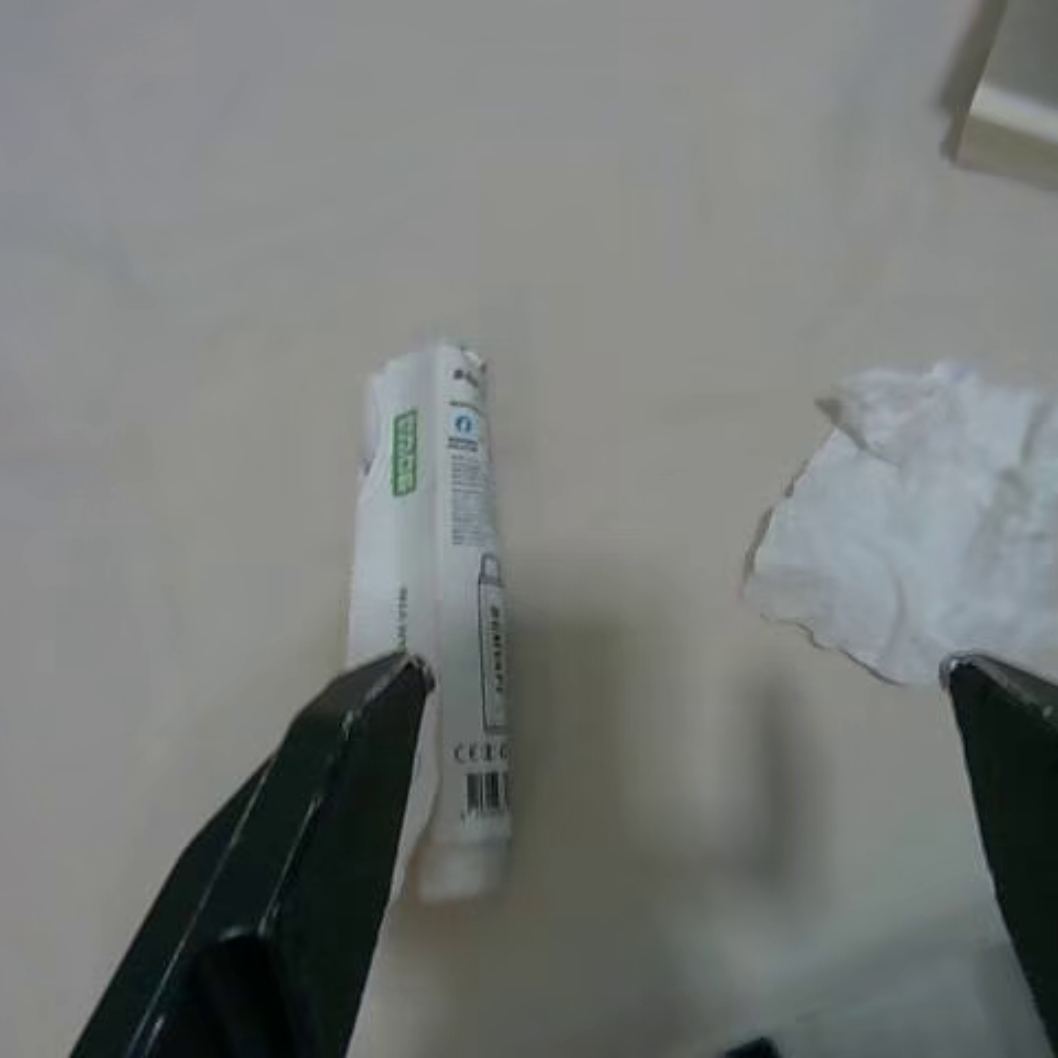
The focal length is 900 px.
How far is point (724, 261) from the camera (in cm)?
31.4
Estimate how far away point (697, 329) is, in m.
0.305
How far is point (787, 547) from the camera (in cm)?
26.9
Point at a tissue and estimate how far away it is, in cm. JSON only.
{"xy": [911, 541], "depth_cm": 26.2}
